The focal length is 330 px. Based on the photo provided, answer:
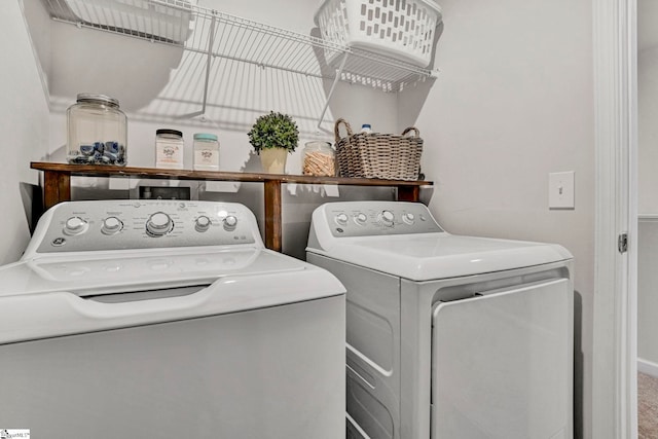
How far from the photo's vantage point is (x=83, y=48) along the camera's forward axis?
1241 millimetres

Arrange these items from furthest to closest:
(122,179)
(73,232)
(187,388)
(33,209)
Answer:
(122,179)
(33,209)
(73,232)
(187,388)

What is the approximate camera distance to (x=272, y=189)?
4.25 ft

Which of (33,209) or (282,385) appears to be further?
(33,209)

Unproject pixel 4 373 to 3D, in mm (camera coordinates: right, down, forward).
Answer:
(-442, 210, 448)

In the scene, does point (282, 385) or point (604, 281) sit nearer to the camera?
point (282, 385)

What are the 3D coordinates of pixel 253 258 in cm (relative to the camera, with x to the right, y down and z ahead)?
(-20, 10, 87)

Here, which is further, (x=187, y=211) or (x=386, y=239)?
(x=386, y=239)

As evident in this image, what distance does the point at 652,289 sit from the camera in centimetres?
214

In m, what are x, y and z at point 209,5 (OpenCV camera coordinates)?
(-0.52, -0.93, 1.42)

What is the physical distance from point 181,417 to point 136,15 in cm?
132

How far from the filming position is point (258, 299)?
603 millimetres

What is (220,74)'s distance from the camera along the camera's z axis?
1487 mm

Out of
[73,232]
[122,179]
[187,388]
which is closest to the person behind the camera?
[187,388]

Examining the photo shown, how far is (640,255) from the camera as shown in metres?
2.19

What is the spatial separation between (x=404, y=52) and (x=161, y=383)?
1.51 meters

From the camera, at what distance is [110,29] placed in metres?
1.27

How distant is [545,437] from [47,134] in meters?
1.92

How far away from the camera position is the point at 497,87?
1376 mm

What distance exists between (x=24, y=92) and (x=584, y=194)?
68.1 inches

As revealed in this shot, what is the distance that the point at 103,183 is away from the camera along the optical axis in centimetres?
128

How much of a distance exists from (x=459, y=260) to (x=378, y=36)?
1.05m

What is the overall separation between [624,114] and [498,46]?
0.57 m
